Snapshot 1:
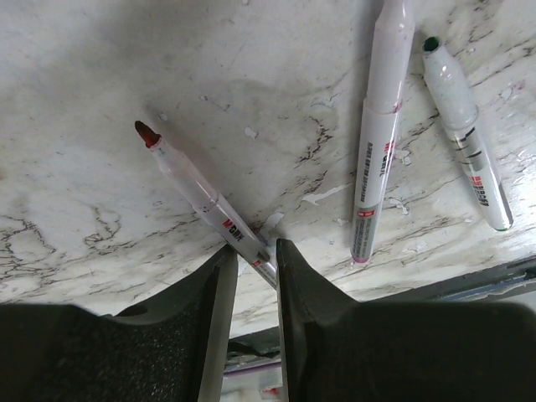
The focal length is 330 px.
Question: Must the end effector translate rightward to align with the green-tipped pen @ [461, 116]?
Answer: yes

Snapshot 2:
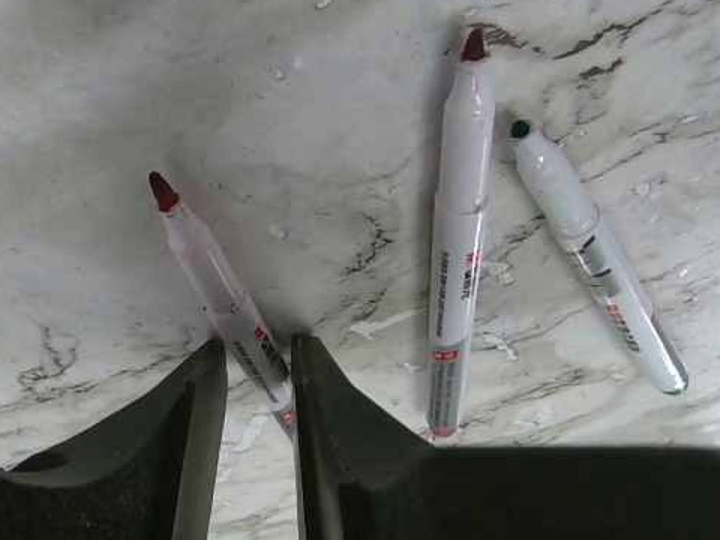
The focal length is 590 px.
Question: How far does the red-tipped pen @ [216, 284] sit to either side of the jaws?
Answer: 0.007m left

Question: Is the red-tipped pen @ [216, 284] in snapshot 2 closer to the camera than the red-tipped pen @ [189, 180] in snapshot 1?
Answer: no

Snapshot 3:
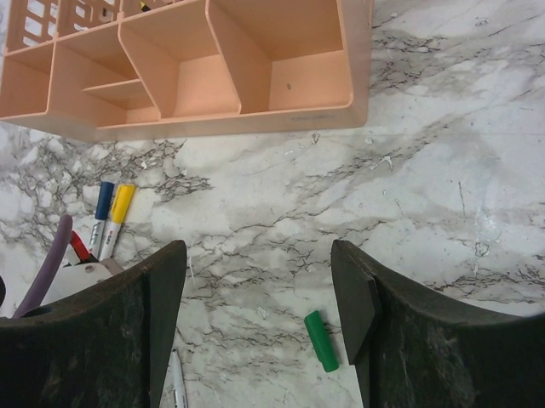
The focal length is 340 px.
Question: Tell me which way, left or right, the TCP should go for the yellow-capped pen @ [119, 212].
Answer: left

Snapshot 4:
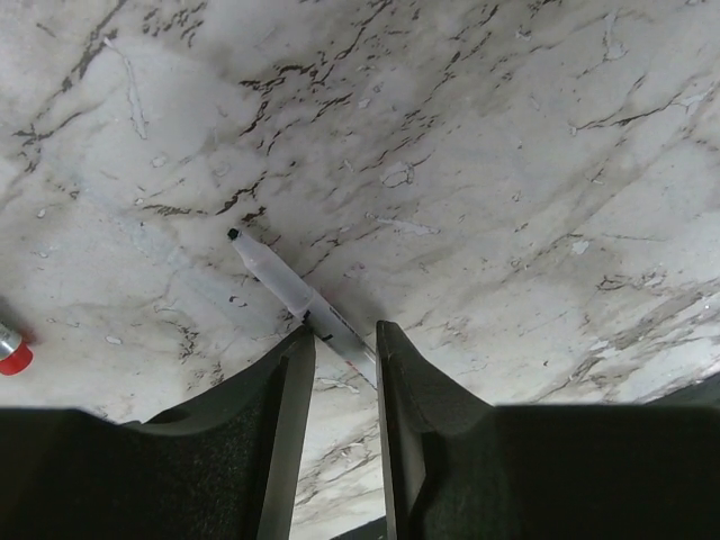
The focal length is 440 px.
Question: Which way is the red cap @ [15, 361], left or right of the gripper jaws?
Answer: left

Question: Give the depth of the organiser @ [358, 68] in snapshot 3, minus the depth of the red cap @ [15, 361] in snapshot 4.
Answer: 0.091m

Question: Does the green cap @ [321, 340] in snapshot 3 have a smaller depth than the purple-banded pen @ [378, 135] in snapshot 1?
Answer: no

